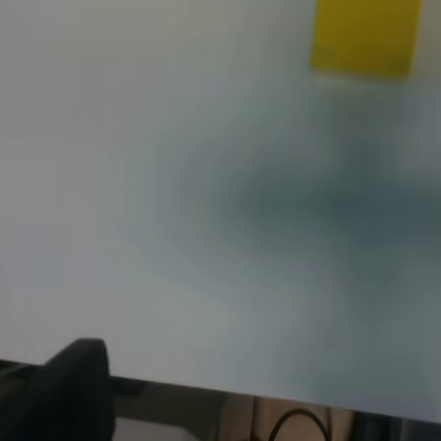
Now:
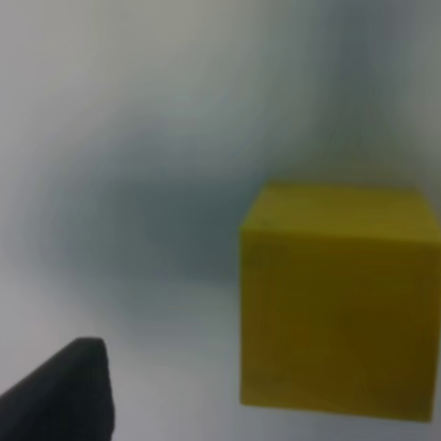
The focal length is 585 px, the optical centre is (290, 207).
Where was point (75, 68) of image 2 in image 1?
out of view
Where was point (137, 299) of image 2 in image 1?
[259, 84]
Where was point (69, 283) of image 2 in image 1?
[220, 71]
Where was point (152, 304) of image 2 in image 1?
[268, 88]
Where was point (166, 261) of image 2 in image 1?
[281, 60]
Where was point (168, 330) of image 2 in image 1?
[275, 106]
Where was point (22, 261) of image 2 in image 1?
[193, 56]
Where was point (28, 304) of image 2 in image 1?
[191, 84]
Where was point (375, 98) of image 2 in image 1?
out of view
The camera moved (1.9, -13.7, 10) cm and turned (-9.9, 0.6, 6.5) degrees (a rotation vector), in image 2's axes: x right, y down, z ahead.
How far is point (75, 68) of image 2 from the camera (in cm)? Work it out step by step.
In image 1: out of view, so can't triangulate
Depth by eye ≈ 16.2 cm
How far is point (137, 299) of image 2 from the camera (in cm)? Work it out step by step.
In image 1: (259, 84)
Lens distortion: small
Corrected for the turn = (259, 84) rotated by (9.9, -0.6, -6.5) degrees = (231, -22)
Shift in y = -22 - 299 = -321 px
Pixels from centre = -22 - 207 = -229 px
Depth = (focal length * move down - pixels from centre * move ahead) / shift = (585 * (-13.7) - (-229) * 10) / (-321) = (-8014.5 - (-2290)) / (-321) = -5724.5 / (-321) = 17.8 cm
